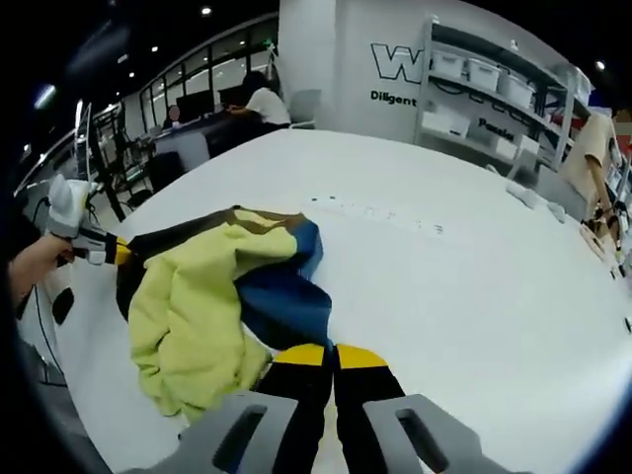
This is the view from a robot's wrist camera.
how much farther is point 402,304 compared to point 416,392
A rough figure will do.
7 centimeters
What is the distance between the camera and point 440,380? A rough figure will do.
15 centimeters
Which has the larger distance to the camera, point 343,357 or point 175,302?
point 175,302
Quick one: depth of point 170,325? A rough figure will do.
14 centimeters
Range to point 202,314? A rough figure will do.
16 centimeters
